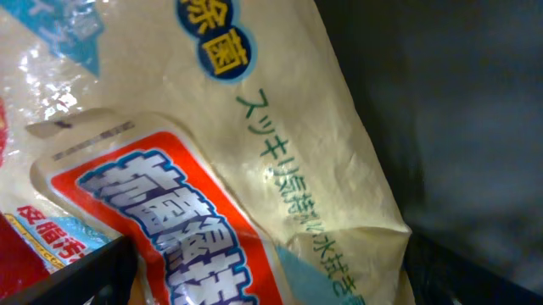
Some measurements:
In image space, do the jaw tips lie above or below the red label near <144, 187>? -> Below.
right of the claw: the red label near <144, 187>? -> No.
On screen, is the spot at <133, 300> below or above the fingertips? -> Below.
